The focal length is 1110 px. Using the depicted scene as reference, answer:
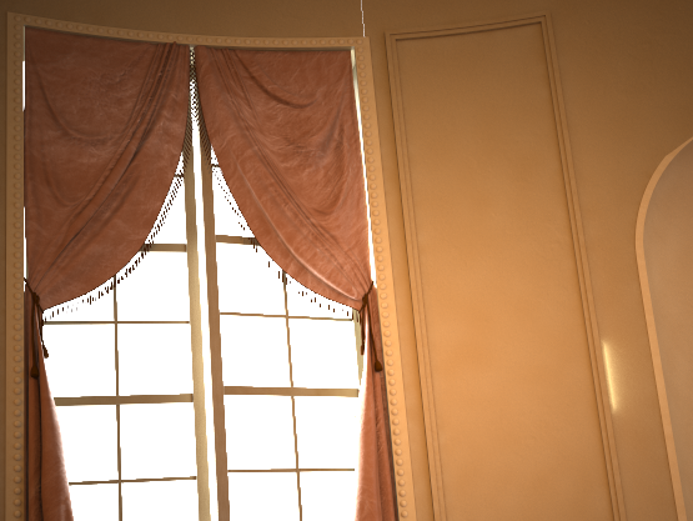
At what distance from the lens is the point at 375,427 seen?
13.3 feet

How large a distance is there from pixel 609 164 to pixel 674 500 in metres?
1.35

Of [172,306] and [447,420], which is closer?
[447,420]

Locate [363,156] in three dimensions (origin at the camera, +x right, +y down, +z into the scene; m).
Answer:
(0.08, -0.43, 4.69)

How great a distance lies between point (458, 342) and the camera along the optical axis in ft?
13.9

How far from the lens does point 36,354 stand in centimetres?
399

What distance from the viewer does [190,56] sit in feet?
15.2

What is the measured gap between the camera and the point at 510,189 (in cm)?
445

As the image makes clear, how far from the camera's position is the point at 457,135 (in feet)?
15.0

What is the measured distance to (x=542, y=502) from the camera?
4.00 m

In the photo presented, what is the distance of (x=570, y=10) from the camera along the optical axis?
4671 millimetres

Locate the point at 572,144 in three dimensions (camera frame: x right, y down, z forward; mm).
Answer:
(912, -467, 4470)

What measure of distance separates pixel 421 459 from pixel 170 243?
4.39 ft

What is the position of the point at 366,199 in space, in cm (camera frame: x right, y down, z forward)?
(8, -24, 451)

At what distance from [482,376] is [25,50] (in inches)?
84.5

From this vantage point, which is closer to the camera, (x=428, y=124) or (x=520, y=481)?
(x=520, y=481)

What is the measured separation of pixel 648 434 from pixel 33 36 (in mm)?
2795

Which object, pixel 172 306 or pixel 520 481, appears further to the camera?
pixel 172 306

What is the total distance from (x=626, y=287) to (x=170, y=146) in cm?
186

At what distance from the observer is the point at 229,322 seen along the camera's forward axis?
14.2 ft

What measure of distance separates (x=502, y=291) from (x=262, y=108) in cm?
124
